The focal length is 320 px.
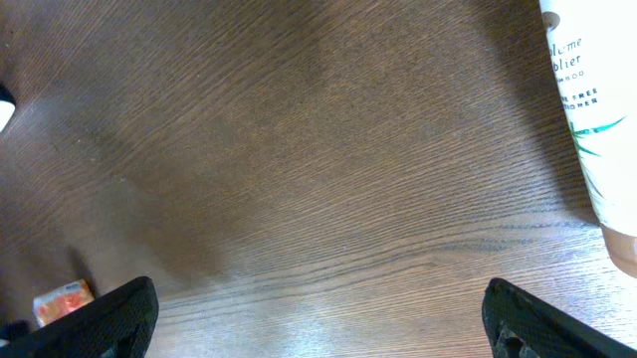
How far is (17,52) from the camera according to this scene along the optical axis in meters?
0.30

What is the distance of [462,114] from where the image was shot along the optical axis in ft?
0.61

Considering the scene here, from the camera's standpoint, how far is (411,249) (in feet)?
0.75

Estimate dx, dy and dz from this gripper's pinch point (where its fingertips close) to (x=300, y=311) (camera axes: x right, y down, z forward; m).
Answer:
(-0.014, 0.086, 0.197)

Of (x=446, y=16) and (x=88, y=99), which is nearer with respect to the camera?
(x=446, y=16)

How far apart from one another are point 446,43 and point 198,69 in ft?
0.55

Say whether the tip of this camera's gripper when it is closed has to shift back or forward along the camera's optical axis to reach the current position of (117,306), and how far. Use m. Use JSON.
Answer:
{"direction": "back", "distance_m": 0.017}

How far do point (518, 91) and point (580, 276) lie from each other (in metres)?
0.12

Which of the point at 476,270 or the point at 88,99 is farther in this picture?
the point at 88,99

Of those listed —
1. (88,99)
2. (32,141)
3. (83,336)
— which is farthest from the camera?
(32,141)

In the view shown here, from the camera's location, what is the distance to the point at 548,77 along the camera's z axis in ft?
0.54

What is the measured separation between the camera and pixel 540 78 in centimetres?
16.7

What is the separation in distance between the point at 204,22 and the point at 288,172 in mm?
119

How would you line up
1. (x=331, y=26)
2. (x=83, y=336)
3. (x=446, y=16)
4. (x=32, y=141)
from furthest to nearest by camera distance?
(x=32, y=141)
(x=331, y=26)
(x=446, y=16)
(x=83, y=336)

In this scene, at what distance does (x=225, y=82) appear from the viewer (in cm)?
23.2

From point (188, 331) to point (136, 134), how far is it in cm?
23.0

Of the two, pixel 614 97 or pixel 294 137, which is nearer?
pixel 614 97

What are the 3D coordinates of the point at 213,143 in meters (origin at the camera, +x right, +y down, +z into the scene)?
(-0.081, -0.027, 0.256)

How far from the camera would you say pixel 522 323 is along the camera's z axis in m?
0.08

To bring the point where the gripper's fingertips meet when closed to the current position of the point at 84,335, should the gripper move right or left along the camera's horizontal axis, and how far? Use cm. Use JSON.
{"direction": "left", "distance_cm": 4.9}

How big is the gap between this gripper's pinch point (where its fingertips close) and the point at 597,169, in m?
0.14

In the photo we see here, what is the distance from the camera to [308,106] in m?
0.22

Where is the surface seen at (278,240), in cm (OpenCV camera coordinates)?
(-3.1, 5.2, 26.9)

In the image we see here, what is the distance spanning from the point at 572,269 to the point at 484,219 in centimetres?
6.0

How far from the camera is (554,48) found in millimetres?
126

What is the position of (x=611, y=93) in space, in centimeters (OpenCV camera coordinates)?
(11.5, -3.3, 12.4)

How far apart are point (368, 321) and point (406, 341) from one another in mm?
33
